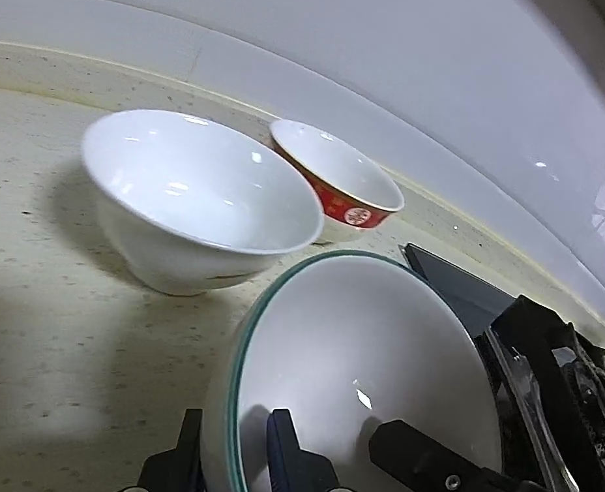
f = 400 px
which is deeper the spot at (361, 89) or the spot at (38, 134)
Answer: the spot at (361, 89)
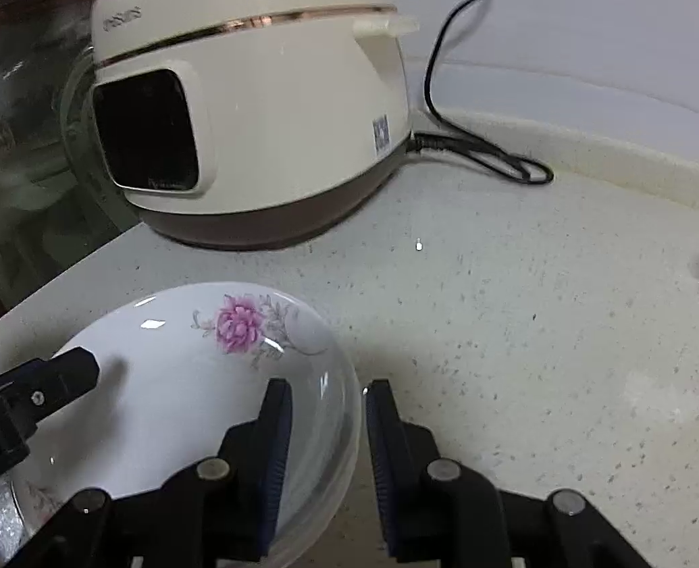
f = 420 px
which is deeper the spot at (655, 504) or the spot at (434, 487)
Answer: the spot at (655, 504)
